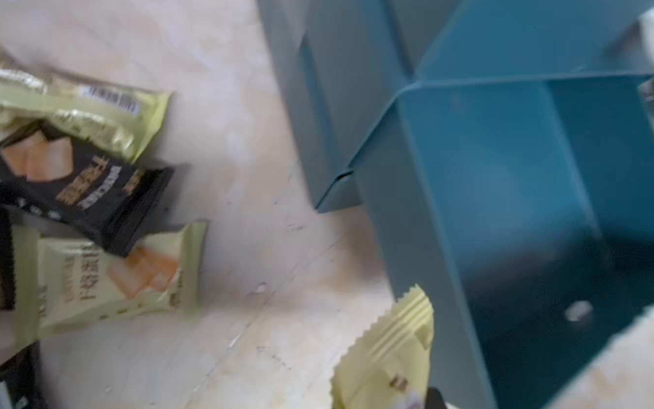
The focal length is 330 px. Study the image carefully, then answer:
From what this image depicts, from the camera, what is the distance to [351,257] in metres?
0.248

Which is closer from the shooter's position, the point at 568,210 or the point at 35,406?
the point at 35,406

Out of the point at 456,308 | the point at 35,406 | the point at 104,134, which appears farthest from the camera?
the point at 104,134

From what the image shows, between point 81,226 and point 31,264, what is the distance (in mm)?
29

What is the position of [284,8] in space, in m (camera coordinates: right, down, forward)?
(-0.023, -0.110, 0.212)

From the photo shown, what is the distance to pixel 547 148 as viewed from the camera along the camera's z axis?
0.224 m

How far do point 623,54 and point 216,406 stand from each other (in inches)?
10.72

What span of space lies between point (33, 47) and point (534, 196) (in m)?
0.329

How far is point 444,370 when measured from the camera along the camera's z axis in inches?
5.07

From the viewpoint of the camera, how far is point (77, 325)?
0.664 ft

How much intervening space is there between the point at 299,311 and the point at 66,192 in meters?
0.138

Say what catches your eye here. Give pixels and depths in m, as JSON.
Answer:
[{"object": "pale yellow cookie packet", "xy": [384, 377], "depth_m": 0.077}]

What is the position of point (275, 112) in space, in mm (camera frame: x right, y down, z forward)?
(-36, -65, 266)

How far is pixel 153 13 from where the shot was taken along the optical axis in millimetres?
263

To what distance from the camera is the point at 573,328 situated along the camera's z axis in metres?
0.146

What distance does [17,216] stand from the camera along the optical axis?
0.683ft

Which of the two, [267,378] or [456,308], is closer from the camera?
[456,308]

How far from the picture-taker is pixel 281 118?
10.47 inches
